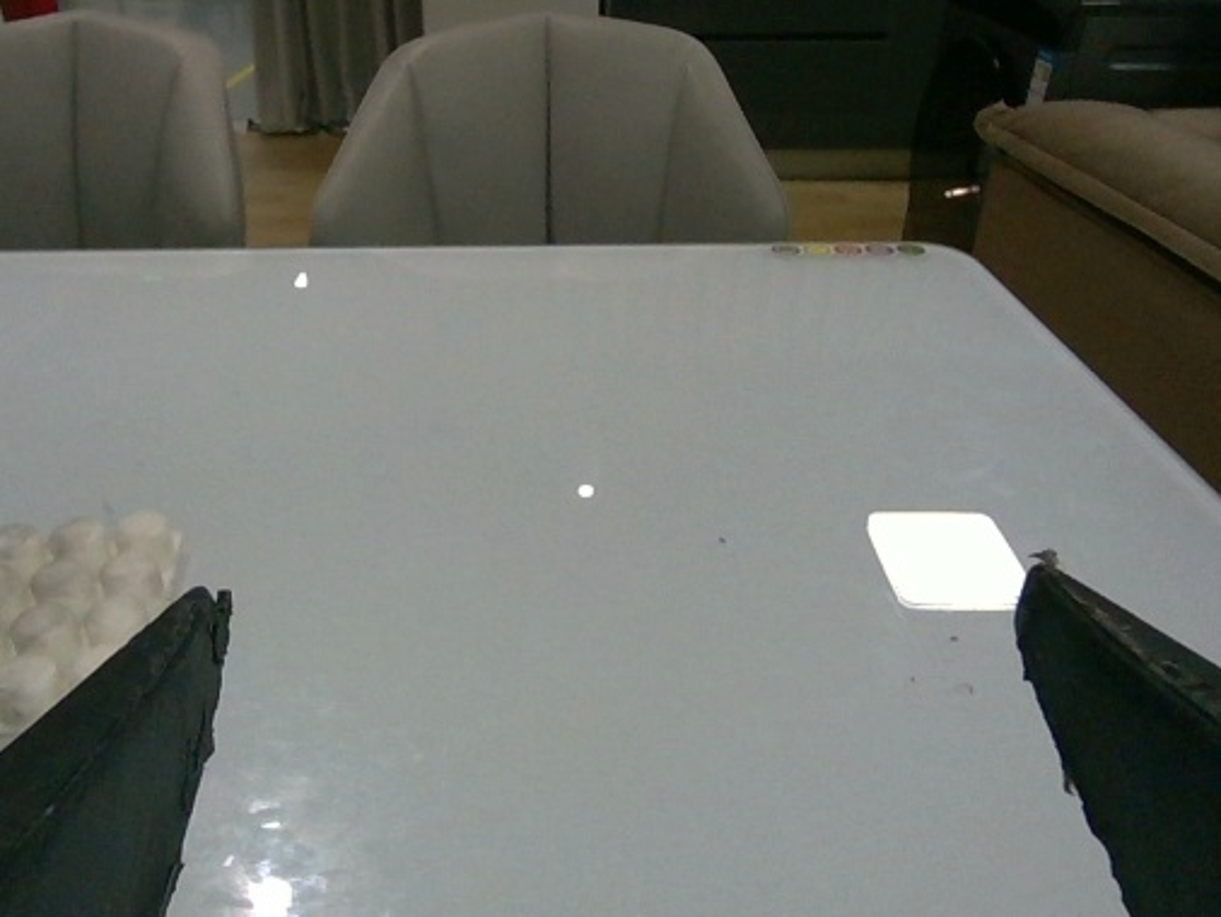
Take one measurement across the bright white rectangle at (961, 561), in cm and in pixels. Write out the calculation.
Physical size ~ 7.4 cm
Edge pixels: (881, 561), (1019, 561)
Size in pixels = 1019 - 881 = 138 px
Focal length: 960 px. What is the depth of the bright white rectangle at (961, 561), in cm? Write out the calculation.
Distance from the camera = focal length * physical size / size in pixels = 960 * 7.4 / 138 = 51.5 cm
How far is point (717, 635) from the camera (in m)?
0.461
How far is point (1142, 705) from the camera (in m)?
0.081
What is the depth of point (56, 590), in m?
0.443
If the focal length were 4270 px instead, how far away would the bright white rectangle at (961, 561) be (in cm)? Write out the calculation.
Distance from the camera = focal length * physical size / size in pixels = 4270 * 7.4 / 138 = 229.0 cm
